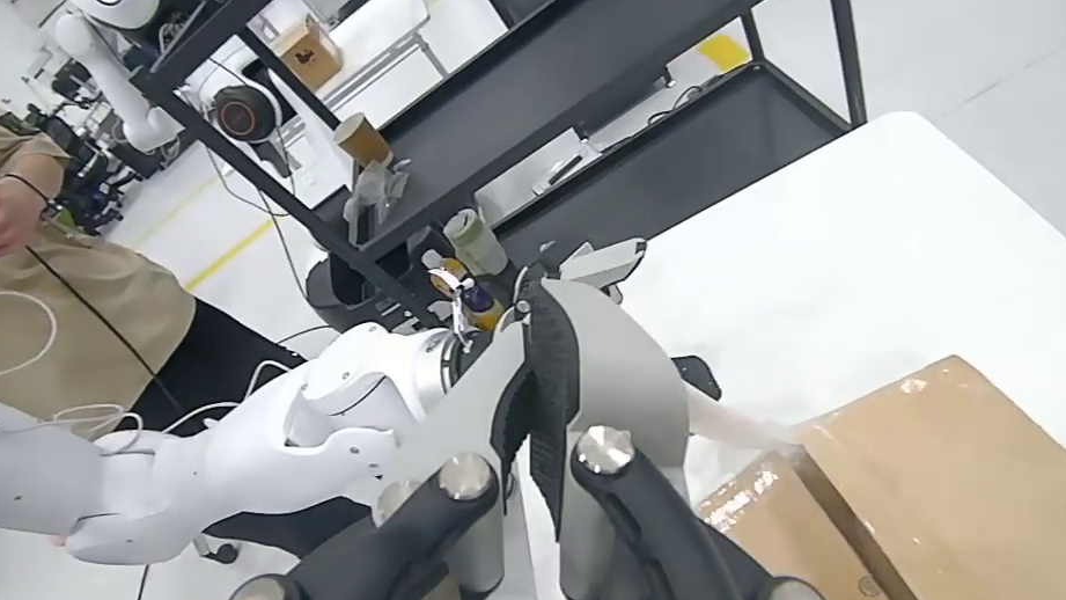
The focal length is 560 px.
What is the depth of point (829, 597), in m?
0.304
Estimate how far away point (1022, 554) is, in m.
0.266
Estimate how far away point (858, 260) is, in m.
0.568
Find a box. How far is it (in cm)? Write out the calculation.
Position in the image: (304, 46)
Edge pixels: (289, 29), (331, 78)
Size in pixels = √((331 − 289)² + (78 − 29)²) = 65 px
True size ≈ 17.9 cm
Distance from the camera = focal length × true size ÷ size in pixels = 560 × 17.9 ÷ 65 = 154.2 cm
